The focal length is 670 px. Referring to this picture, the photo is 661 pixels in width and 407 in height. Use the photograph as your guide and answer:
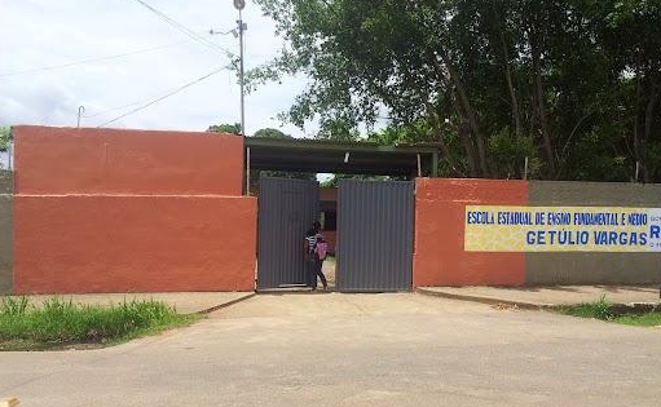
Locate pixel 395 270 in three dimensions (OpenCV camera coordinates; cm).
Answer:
(136, 141, 1403)

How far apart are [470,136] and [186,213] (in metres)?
9.16

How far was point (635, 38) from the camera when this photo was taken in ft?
53.7

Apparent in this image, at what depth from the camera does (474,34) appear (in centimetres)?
1670

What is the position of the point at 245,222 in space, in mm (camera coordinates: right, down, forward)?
(-1729, 392, 13596)

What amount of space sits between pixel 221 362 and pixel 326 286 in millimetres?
6898

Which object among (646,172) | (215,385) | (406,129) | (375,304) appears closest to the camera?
(215,385)

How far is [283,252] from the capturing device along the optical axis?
557 inches

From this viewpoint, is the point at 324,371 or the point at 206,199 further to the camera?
the point at 206,199

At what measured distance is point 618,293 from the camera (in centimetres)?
1326

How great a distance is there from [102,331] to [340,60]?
10.2 meters

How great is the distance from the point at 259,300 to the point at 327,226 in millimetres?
17663

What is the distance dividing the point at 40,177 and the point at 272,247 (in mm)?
4704

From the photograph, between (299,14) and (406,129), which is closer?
(299,14)

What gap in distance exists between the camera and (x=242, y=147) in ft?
45.2

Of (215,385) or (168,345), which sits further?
(168,345)

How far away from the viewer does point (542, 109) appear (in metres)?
16.9

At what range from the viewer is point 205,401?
587 centimetres

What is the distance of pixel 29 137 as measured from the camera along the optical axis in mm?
12950

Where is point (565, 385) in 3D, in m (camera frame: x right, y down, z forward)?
(2.25, 1.74, 6.35)

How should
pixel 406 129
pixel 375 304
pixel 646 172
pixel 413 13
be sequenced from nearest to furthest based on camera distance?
pixel 375 304 < pixel 413 13 < pixel 646 172 < pixel 406 129

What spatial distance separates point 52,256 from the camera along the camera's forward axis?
1313cm

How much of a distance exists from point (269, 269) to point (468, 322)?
4911 millimetres
